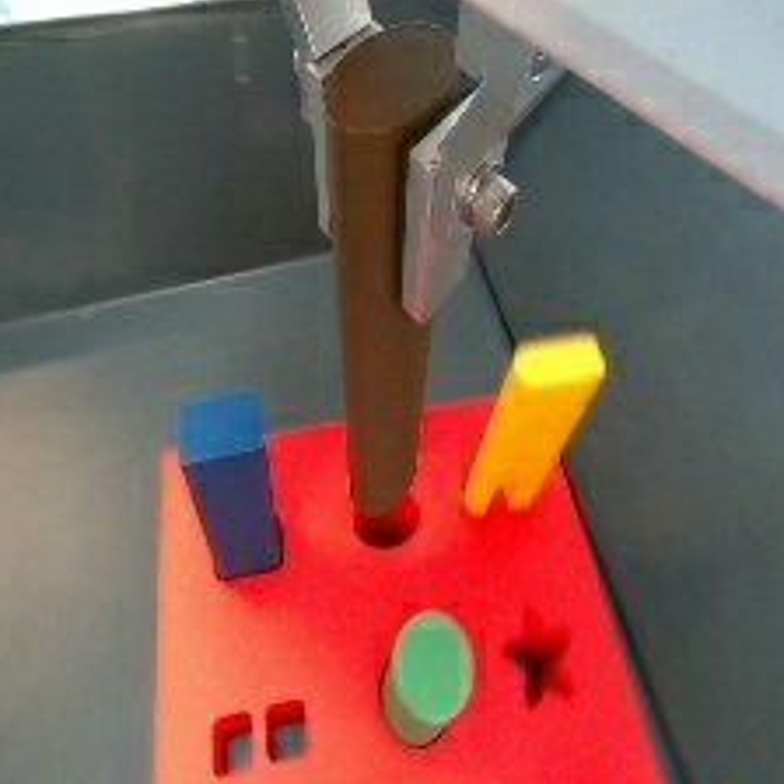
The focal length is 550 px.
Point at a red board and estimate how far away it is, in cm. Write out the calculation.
Location: (313, 635)
Edge pixels: (159, 600), (603, 600)
Apparent span = 603 - 159 = 444 px
Real span ≈ 23.2 cm
Depth = focal length × real span / apparent span = 550 × 23.2 / 444 = 28.7 cm
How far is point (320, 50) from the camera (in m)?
0.135
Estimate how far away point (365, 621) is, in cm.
27.7
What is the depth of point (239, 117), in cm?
37.5
